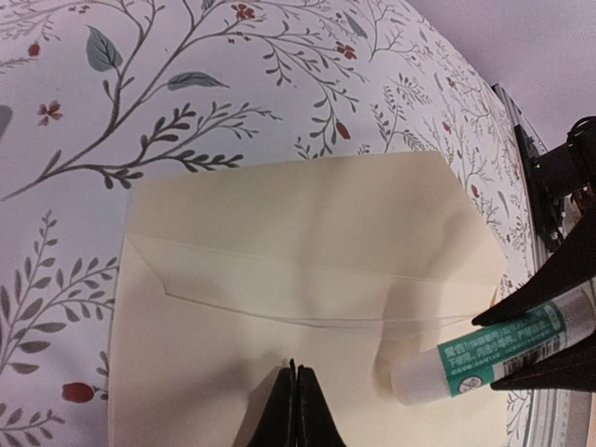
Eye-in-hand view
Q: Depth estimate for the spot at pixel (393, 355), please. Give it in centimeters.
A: Looks like 12.2 cm.
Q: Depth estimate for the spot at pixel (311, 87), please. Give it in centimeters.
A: Looks like 16.0 cm.
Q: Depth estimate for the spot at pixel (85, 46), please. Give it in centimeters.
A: Looks like 10.1 cm.
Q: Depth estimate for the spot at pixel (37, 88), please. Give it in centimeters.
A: Looks like 8.5 cm.
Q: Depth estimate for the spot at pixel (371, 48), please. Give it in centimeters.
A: Looks like 21.8 cm.
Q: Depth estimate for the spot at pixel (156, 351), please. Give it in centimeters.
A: Looks like 8.1 cm.
